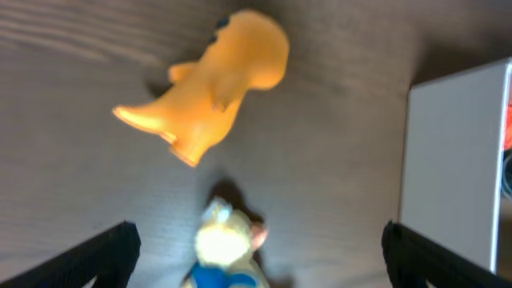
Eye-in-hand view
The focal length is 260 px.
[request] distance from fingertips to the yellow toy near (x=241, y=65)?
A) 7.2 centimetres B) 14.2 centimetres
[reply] B) 14.2 centimetres
